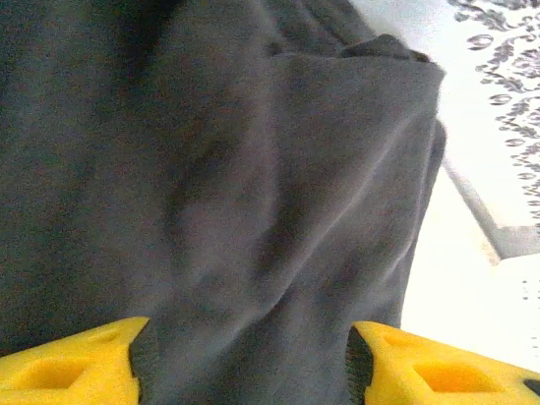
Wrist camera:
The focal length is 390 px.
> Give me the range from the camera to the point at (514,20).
0.220 m.
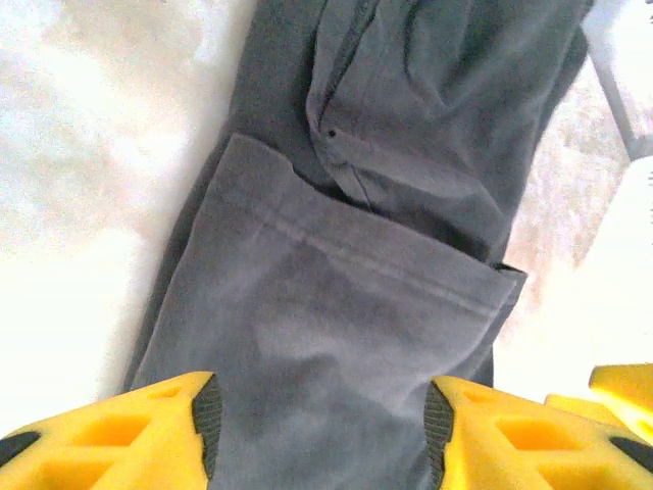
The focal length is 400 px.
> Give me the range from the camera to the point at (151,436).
0.064 m.
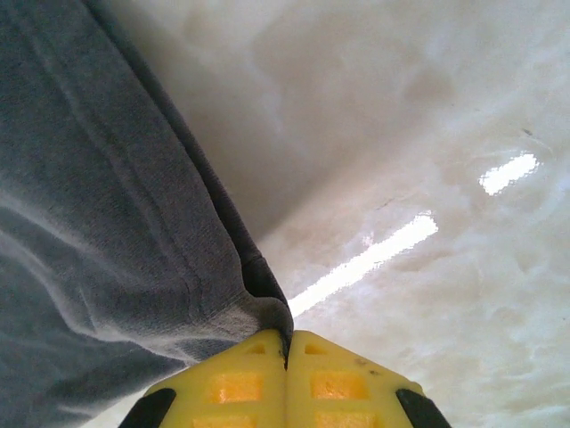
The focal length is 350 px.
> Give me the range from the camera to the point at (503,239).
0.126 m.
